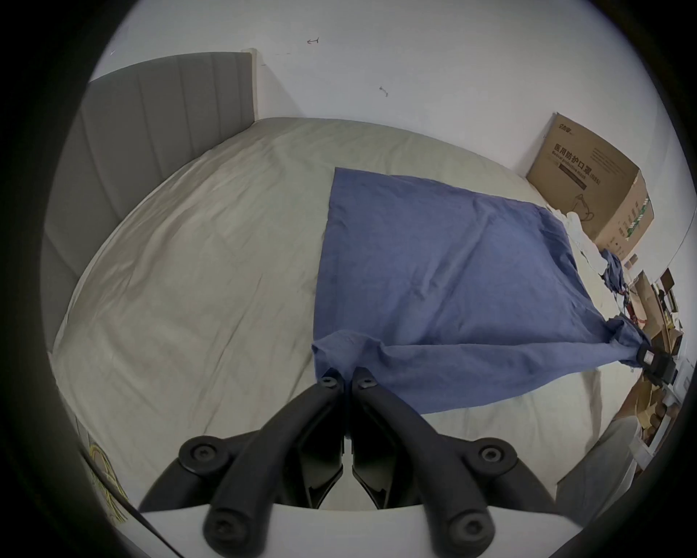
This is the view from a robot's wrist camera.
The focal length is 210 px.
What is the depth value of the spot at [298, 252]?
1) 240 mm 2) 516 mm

1)

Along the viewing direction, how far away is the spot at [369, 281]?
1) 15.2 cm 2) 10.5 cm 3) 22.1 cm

3)

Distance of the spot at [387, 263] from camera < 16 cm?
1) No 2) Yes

1)

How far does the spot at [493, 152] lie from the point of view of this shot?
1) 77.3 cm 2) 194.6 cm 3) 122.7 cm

1)

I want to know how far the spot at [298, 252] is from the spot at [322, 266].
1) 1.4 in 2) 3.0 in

1)

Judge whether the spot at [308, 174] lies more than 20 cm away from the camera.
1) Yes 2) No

1)

